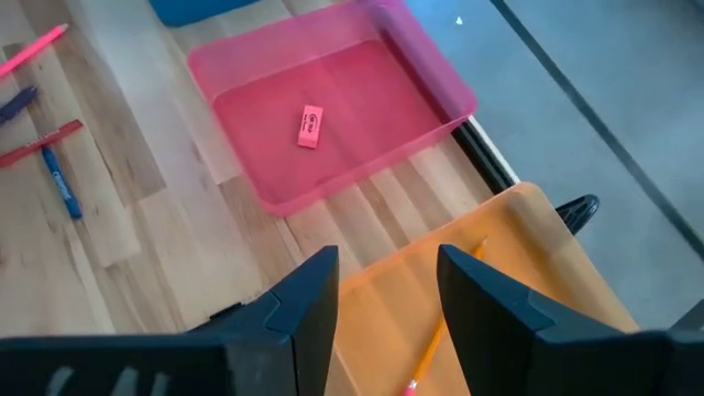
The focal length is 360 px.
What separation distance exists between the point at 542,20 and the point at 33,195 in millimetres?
2190

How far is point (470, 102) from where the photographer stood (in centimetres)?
39.8

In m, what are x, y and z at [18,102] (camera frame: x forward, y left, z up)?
(0.362, 0.350, 0.099)

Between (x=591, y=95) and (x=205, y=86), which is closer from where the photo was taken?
(x=205, y=86)

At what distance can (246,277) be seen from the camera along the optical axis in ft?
1.14

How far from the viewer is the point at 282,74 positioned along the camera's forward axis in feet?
1.42

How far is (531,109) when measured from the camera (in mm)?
1623

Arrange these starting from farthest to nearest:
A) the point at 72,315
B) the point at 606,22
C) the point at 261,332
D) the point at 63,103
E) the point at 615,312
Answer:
the point at 606,22
the point at 63,103
the point at 615,312
the point at 72,315
the point at 261,332

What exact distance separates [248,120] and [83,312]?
0.24 m

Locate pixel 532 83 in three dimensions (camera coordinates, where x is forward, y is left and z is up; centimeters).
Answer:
(168.4, -82.7, 55.1)

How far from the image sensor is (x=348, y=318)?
1.155 feet

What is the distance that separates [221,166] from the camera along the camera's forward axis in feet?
1.25

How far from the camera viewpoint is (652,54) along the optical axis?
190.6 centimetres

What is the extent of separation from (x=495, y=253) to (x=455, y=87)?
194mm

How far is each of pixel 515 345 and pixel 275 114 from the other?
1.282 feet

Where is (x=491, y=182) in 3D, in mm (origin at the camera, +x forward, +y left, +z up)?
(426, -158, 20)

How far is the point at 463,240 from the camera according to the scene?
15.74 inches

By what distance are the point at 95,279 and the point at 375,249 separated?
0.875 ft

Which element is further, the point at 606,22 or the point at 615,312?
the point at 606,22

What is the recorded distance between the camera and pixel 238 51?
0.38m

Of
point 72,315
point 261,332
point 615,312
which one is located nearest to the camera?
point 261,332

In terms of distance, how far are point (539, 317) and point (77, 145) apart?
1.453ft

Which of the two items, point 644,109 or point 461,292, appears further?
point 644,109
